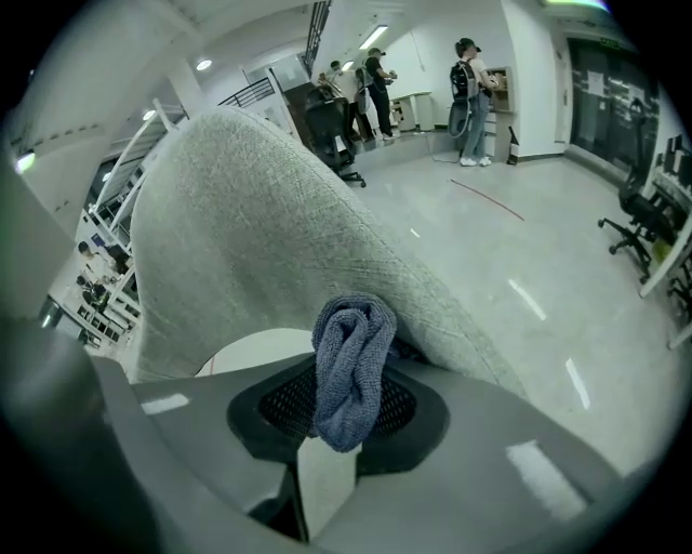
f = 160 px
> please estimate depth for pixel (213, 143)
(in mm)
~78mm.
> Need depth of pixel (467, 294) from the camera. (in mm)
~677mm.
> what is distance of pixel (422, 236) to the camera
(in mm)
~1019mm.
